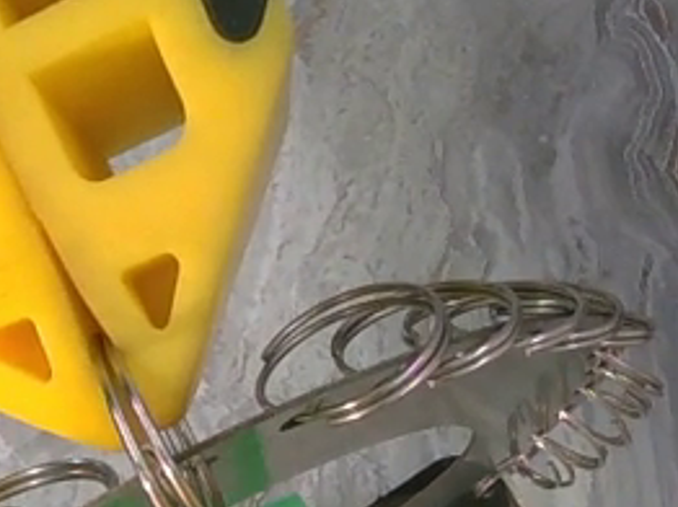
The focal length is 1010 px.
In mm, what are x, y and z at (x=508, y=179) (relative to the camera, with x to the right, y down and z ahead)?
(47, -21, 293)

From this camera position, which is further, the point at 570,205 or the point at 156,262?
the point at 570,205

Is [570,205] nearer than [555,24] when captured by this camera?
Yes

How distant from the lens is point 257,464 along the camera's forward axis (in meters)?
0.121

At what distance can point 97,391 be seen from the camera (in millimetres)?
85

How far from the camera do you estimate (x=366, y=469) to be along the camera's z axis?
0.256m

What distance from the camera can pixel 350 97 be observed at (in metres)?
0.304

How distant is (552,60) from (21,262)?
25.3 centimetres

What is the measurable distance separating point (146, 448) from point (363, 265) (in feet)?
0.638

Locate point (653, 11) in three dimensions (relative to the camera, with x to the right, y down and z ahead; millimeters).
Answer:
(95, -74, 319)

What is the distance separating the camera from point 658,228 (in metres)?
0.287

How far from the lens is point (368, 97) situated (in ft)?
0.997

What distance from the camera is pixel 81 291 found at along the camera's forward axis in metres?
0.083

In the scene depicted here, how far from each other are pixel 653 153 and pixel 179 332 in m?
0.237

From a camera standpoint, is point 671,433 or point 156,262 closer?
point 156,262

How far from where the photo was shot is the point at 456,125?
0.984 ft

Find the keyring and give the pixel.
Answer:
(412,420)
